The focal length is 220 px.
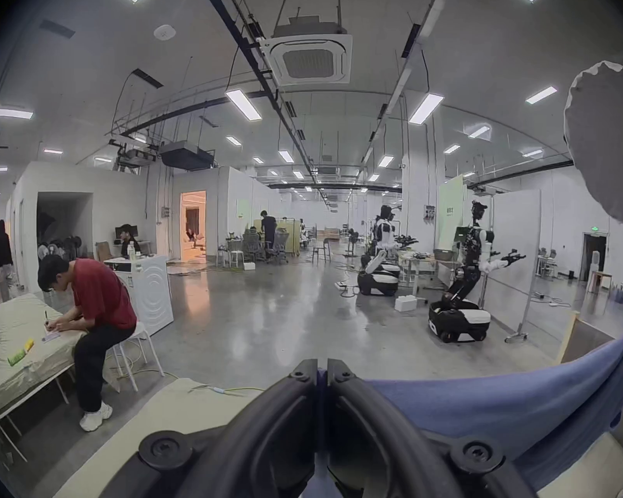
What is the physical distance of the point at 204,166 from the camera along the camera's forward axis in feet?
20.966

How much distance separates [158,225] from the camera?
6080mm

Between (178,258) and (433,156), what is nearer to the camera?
(433,156)

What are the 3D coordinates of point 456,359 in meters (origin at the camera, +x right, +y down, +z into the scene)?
(1.391, 1.045, 1.624)

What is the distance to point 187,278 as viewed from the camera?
15.160 feet

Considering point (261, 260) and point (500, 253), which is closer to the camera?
point (500, 253)

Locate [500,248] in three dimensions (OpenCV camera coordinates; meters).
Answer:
(2.611, -0.067, 2.302)

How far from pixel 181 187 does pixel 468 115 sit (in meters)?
9.780

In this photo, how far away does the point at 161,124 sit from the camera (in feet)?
17.085

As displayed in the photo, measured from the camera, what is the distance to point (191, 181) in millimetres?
6498

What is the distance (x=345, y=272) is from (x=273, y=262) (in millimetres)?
2300

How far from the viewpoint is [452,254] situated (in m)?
2.955

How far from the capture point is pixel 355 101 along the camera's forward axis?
5647 millimetres

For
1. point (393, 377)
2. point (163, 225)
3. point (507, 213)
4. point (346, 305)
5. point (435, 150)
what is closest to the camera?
point (393, 377)

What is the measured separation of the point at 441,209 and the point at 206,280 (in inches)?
203.50

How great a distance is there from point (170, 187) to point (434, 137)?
8409 millimetres

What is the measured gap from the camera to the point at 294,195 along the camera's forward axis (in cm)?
762.0

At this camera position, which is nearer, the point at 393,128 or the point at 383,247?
the point at 383,247

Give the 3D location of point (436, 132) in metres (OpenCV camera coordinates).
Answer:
(3.462, -3.408, 5.067)

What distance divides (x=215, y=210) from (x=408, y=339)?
21.058ft

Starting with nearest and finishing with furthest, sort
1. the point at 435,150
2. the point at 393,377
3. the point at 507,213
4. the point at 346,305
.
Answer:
the point at 393,377 → the point at 507,213 → the point at 346,305 → the point at 435,150

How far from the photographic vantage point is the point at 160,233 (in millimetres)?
6150

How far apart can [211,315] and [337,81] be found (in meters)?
3.741
